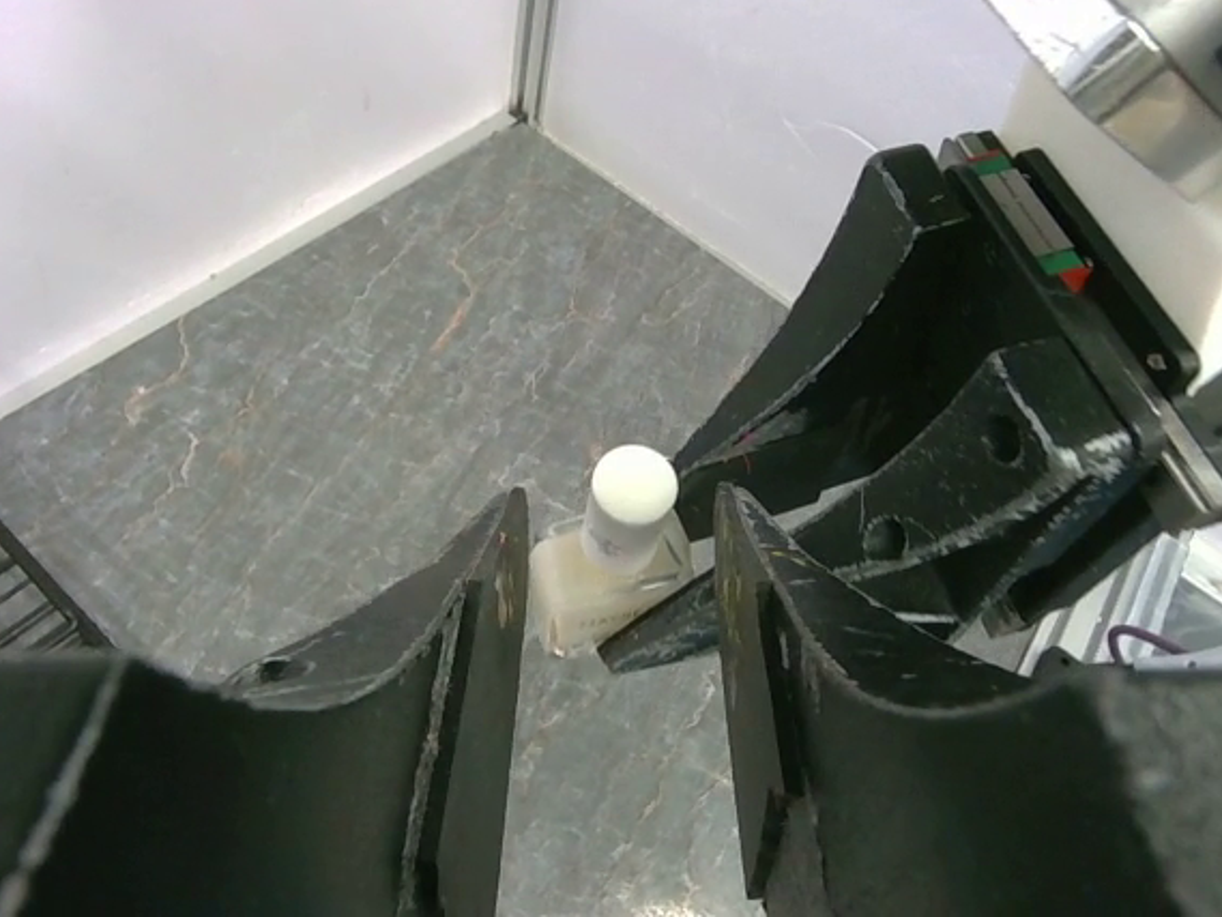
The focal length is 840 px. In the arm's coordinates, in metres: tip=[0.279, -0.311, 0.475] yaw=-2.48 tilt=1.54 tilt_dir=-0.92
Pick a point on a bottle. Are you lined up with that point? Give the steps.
Bottle: at (604, 568)
Going straight down, the gripper lands at: (623, 509)
Offset right in the picture ~ 0.001 m
Offset up in the picture ~ 0.003 m
Picture right, in the arm's axes = (cos(yaw), sin(yaw)) = (cos(-2.48), sin(-2.48)) = (-0.789, -0.614)
Picture up, in the arm's axes = (-sin(yaw), cos(yaw)) = (0.614, -0.789)
Move = offset right * picture right + offset up * picture up = 0.001 * (-0.789, -0.614) + 0.003 * (0.614, -0.789) = (0.001, -0.003) m
Target = tip + move = (0.279, -0.311) + (0.001, -0.003) = (0.280, -0.314) m
Distance to move = sqrt(0.001**2 + (-0.003)**2) = 0.003 m
Lined up (within 0.02 m)? 0.003 < 0.02, so yes
